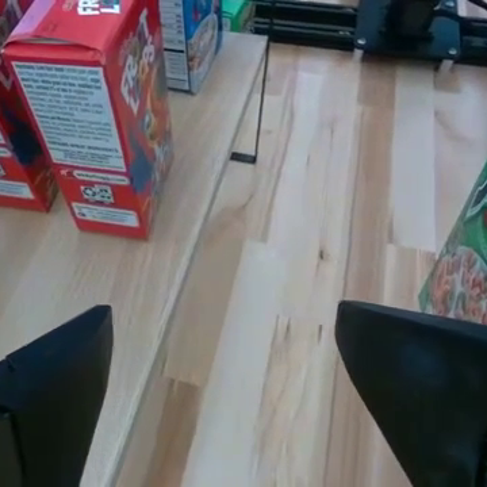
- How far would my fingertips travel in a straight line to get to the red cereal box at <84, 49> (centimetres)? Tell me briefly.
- Around 11.6 centimetres to the red cereal box at <84, 49>.
